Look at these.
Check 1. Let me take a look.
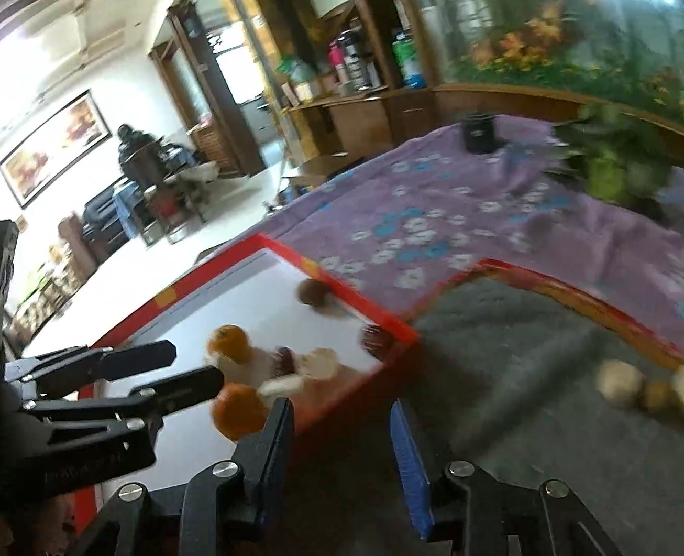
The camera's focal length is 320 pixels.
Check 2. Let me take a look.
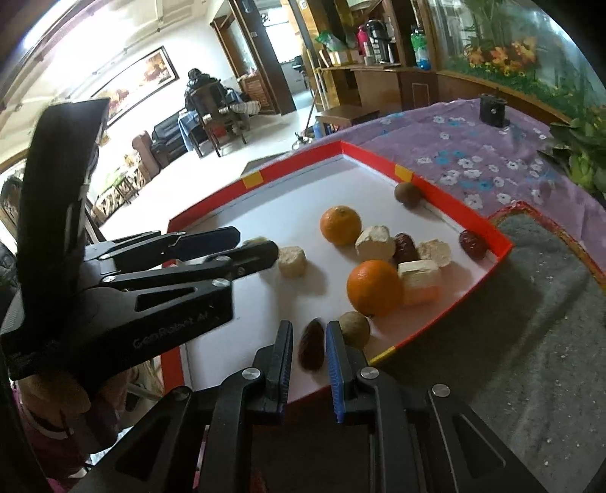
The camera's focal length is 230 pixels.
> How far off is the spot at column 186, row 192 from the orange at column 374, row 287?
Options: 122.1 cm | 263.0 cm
263.0 cm
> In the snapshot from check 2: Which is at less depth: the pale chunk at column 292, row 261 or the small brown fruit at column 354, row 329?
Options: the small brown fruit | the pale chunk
the small brown fruit
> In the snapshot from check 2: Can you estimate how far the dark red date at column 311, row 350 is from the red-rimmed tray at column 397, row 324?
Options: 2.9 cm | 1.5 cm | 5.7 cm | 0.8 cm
5.7 cm
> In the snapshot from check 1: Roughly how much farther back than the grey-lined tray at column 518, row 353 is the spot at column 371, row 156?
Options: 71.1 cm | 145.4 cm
145.4 cm
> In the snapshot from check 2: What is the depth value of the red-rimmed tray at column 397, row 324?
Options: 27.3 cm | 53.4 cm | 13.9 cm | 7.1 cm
13.9 cm
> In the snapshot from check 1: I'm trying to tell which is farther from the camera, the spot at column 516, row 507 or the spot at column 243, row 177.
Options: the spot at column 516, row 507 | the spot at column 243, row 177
the spot at column 243, row 177
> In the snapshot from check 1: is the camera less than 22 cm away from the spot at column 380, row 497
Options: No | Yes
Yes
